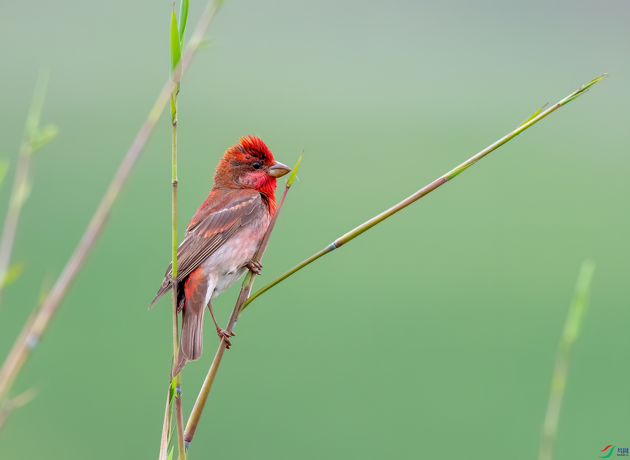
Prompt: I'd like the distance from the camera to the vertical reed stem at pixel (232,325). (in centimetres)
Response: 47.7 cm

Prompt: What's the straight distance from the vertical reed stem at pixel (232,325) over to the surface at (199,251)? (in centimetres)
Response: 19.5 cm

Prompt: Can you tell how far the surface at (215,250) is from the camera? (in centimetres)
Response: 66.9 cm

Prompt: Camera-to-surface at (187,270) range? (in centimetres)
Response: 64.9 cm

Prompt: Is the separation between the surface at (199,251) and the camera under 100 cm? Write 1 for yes and 0 for no.
Response: 1

